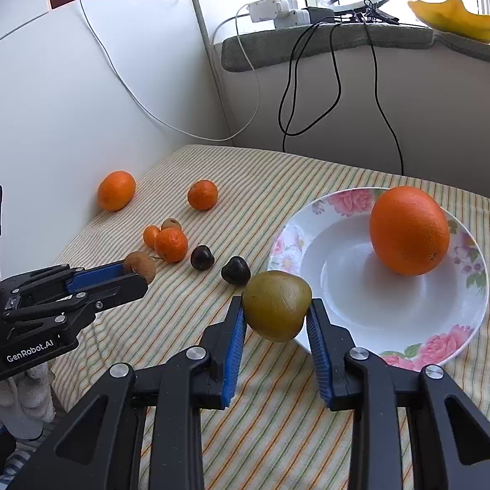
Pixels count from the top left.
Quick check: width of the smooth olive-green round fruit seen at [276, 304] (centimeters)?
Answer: 2.9 cm
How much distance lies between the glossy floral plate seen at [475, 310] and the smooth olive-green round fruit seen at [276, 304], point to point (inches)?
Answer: 5.7 in
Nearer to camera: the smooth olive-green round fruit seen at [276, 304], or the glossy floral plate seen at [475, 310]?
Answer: The smooth olive-green round fruit
